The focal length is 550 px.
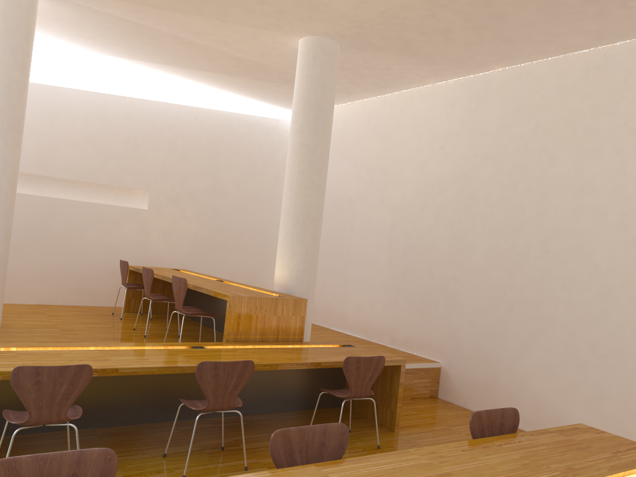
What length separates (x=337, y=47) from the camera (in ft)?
18.2

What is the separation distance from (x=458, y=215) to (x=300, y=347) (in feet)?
7.88

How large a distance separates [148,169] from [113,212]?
0.76 m

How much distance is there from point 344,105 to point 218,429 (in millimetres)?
5138

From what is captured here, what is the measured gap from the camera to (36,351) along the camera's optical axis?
348cm

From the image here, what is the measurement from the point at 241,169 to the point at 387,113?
102 inches

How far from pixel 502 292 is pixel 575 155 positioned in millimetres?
1433

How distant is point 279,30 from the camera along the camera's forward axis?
17.8ft

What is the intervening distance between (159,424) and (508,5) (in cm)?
419

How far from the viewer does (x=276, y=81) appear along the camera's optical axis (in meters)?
7.17

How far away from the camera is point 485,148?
569cm

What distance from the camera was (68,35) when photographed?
6372mm

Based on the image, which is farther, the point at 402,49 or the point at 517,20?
the point at 402,49

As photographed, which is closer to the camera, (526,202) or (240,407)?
(240,407)

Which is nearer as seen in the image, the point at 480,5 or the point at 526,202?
the point at 480,5

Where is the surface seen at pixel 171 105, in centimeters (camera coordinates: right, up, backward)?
(-210, 191, -789)

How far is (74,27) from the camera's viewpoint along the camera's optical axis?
6.12 metres

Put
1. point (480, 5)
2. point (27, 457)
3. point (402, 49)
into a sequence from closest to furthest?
point (27, 457) < point (480, 5) < point (402, 49)

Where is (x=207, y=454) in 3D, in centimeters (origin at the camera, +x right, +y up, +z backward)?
(-74, -144, -366)

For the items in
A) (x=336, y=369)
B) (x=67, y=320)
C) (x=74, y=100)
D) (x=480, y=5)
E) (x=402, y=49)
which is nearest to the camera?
(x=480, y=5)

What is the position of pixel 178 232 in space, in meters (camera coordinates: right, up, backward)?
(-2.03, 0.09, -8.02)

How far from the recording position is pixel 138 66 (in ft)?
23.8

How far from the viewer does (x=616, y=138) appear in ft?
15.0
